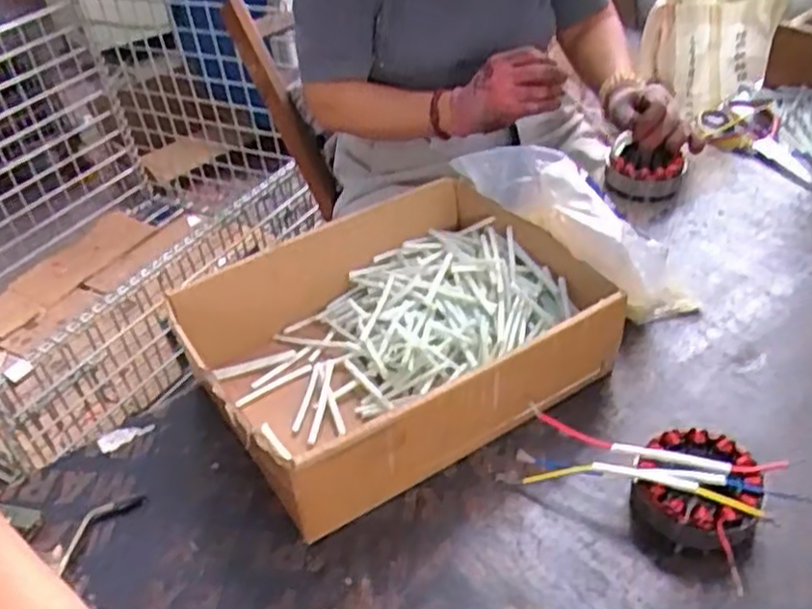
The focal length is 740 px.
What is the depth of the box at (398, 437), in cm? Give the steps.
Endpoints: (230, 426), (556, 239)
Physical size: about 33.4 cm
Size in pixels = sqrt((556 - 230)^2 + (426 - 239)^2) = 376 px
Depth = focal length * physical size / size in pixels = 740 * 33.4 / 376 = 65.7 cm
